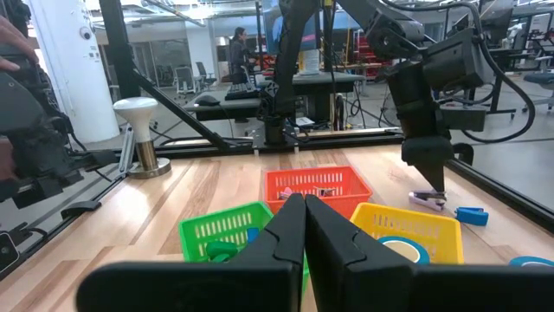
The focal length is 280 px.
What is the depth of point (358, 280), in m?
0.052
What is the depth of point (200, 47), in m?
3.981
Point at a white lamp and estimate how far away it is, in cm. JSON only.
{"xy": [135, 108], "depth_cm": 59.7}
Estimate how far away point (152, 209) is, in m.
0.507
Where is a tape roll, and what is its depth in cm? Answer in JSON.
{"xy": [402, 245], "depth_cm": 33.0}
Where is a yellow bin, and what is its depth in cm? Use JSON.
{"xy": [434, 230], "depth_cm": 32.8}
